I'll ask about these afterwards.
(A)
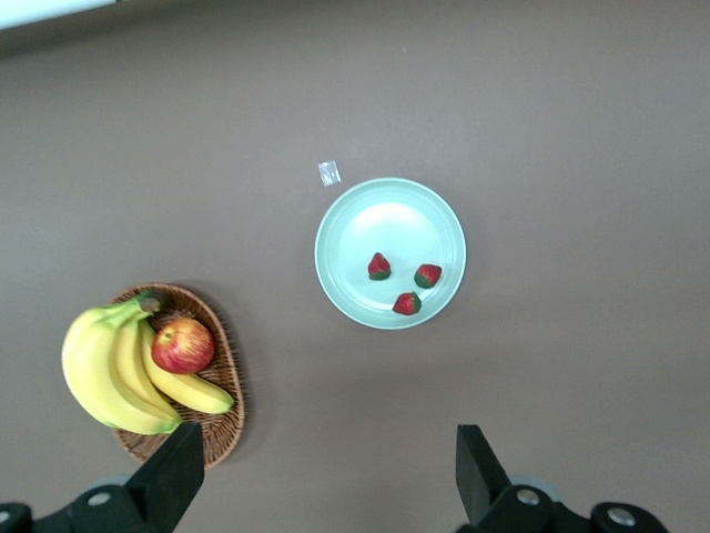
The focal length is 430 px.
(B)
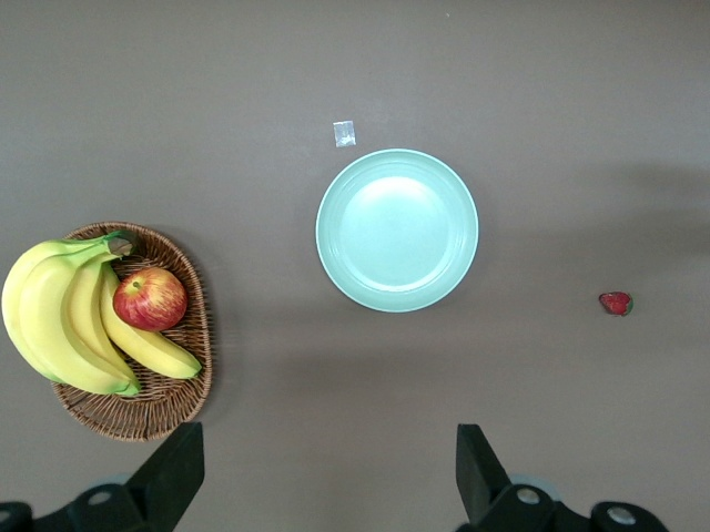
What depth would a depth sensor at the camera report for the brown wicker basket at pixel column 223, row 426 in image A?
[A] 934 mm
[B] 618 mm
B

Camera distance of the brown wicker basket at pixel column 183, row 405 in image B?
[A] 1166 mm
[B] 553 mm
B

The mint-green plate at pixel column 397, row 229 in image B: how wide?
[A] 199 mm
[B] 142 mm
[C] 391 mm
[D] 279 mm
A

